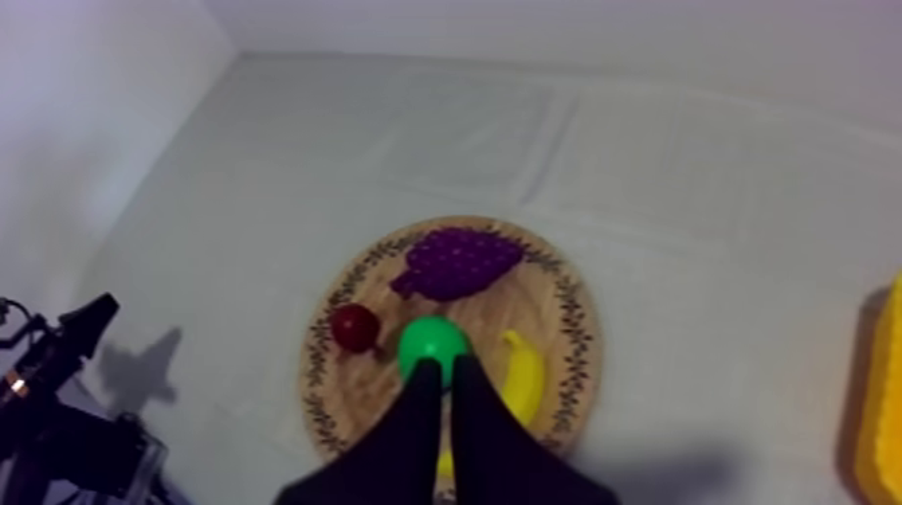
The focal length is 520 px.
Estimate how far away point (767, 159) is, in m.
0.498
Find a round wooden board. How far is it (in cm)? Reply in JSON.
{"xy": [537, 302], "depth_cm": 48.6}
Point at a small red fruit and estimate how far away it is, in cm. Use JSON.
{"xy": [355, 323], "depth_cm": 49.2}
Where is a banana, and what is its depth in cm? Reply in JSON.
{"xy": [524, 383], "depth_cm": 42.0}
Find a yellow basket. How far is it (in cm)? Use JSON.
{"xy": [878, 449], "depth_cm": 25.3}
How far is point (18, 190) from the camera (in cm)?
64.3
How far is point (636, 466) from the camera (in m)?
0.393
